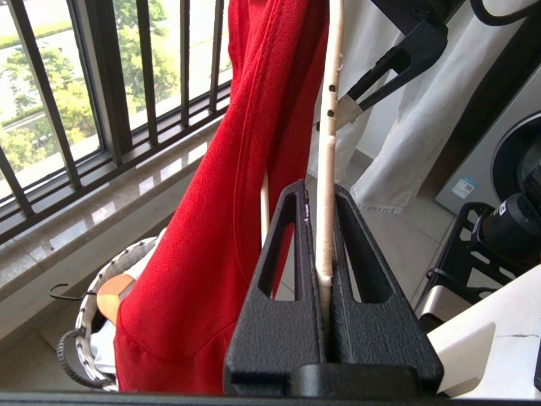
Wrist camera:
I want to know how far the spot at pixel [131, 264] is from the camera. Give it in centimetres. 73.2
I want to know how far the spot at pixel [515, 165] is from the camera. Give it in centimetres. 95.4
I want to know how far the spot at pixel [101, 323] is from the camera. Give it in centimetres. 68.6
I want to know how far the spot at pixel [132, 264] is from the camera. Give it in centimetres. 73.4
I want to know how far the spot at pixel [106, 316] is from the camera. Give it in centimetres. 66.6
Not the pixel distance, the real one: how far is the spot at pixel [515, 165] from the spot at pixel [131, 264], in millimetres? 989
